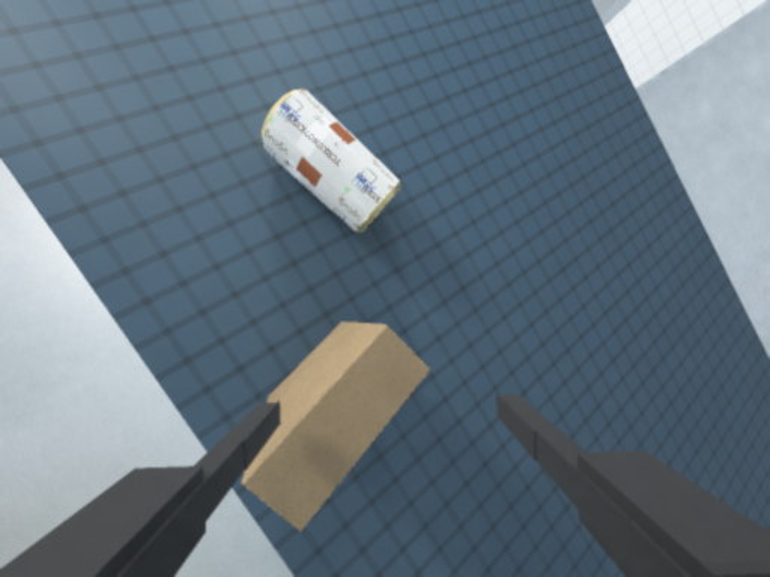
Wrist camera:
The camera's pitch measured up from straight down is 19°.
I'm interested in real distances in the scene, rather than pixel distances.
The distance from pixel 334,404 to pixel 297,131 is 21.8 cm.
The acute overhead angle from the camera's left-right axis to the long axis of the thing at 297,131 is 39°.
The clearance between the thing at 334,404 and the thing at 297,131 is 8.9 cm.
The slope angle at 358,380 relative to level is 0°.
